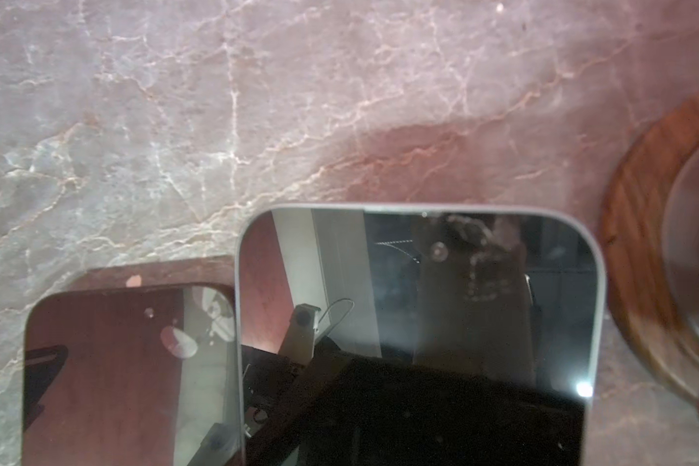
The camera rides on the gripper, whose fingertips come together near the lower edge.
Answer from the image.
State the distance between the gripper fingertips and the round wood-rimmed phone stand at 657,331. approximately 8.2 cm
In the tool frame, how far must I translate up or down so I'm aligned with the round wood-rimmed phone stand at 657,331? 3.2 cm up
